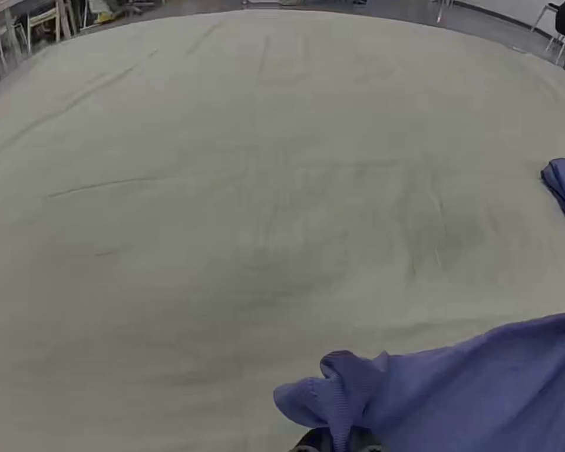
Between the point at <93, 372> and the point at <367, 12>, the more distant from the lens is the point at <367, 12>.
Between the point at <105, 188> and the point at <494, 346>, the more distant from the lens is the point at <105, 188>.
Between the point at <133, 120> and the point at <558, 109>, the more distant from the lens is the point at <558, 109>.
The camera is separated from the point at <190, 106> by 45.1 cm.
